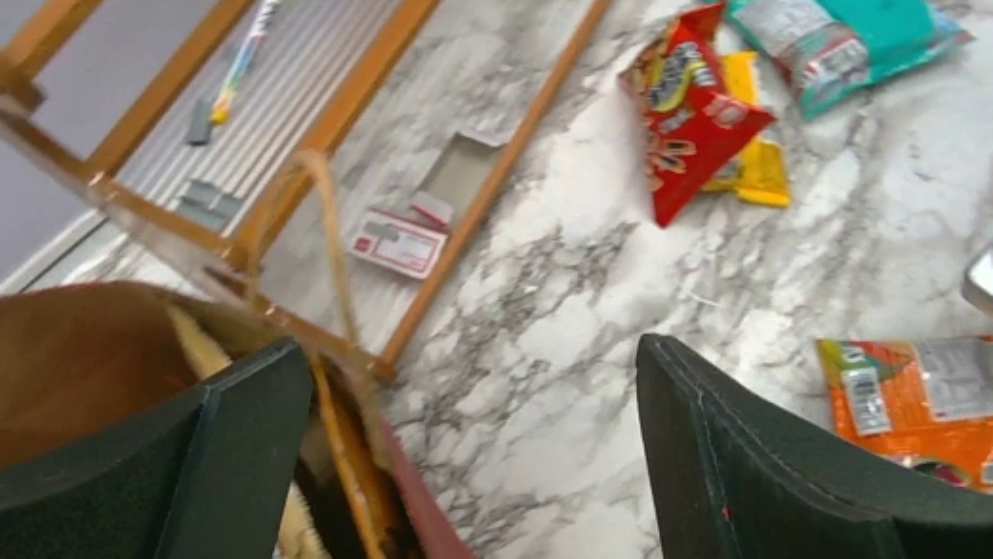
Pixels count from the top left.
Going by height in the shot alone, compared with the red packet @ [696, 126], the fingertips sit lower.
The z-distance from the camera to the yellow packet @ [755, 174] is 20.6 in.
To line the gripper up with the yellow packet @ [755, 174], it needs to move 7.3 in right.
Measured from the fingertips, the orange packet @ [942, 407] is 14.5 in away.
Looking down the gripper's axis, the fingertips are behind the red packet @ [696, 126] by 11.6 in.
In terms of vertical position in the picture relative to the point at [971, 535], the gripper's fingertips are further up.
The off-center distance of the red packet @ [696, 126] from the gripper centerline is 5.2 in right.
